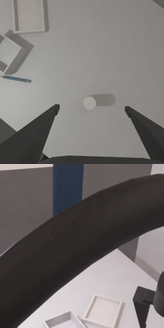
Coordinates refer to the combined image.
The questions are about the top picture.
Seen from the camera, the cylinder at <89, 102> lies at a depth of 35.3 cm.
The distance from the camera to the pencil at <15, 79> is 41.0 cm.
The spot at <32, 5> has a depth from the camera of 41.5 cm.
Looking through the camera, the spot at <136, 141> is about 40.2 cm away.
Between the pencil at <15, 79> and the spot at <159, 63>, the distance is 45.2 cm.
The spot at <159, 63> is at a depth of 40.2 cm.
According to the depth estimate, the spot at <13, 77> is 41.1 cm from the camera.
